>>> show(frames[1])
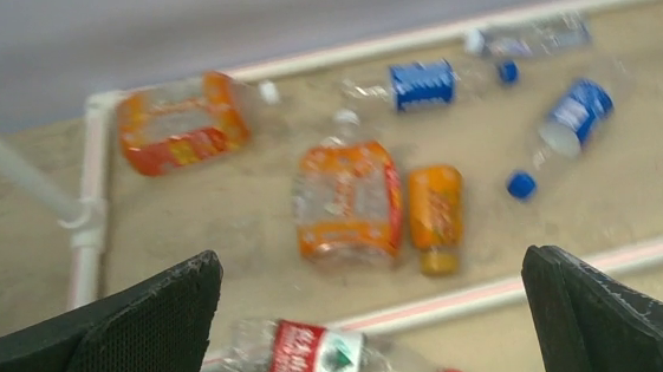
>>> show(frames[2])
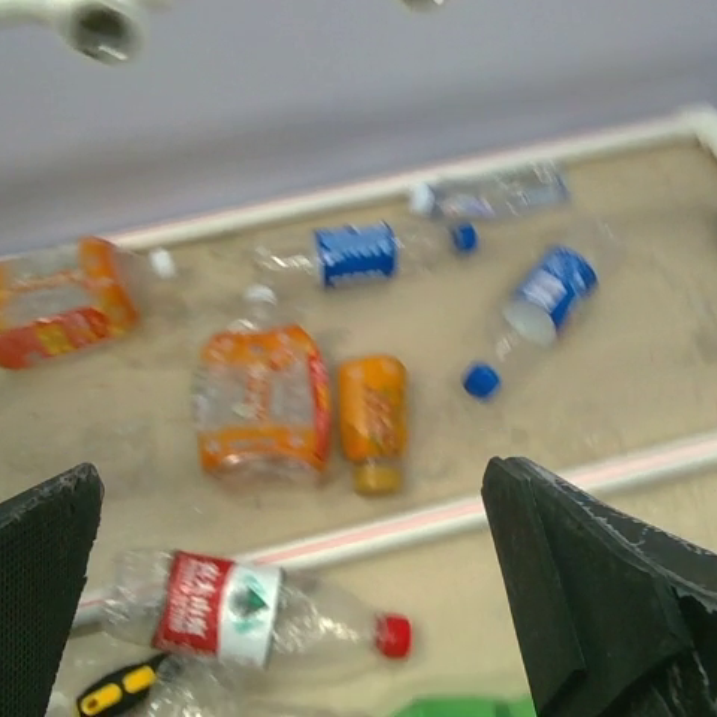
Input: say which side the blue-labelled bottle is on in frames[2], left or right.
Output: right
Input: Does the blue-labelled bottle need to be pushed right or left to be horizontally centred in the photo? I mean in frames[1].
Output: left
